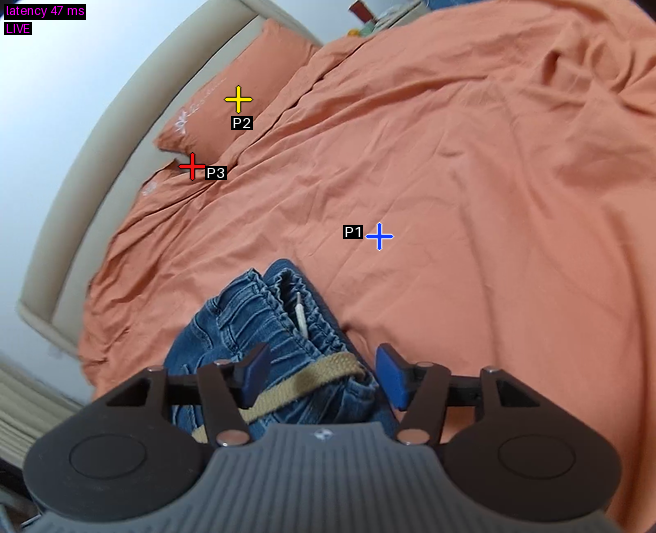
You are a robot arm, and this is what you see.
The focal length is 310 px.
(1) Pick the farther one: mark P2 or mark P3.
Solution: Mark P3
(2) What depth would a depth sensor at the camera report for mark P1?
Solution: 9.5 in
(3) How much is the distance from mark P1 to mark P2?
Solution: 35.4 in
